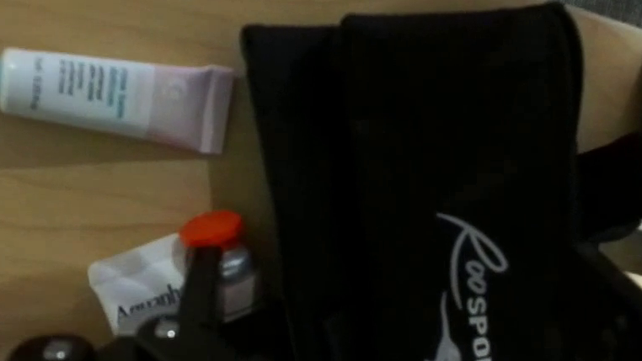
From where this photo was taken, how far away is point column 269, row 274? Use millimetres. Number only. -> 185
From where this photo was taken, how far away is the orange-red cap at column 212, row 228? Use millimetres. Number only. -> 170
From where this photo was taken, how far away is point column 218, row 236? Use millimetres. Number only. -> 169
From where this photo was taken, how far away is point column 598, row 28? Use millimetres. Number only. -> 228
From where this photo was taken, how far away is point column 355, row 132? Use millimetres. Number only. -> 166
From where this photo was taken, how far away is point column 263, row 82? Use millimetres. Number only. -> 161
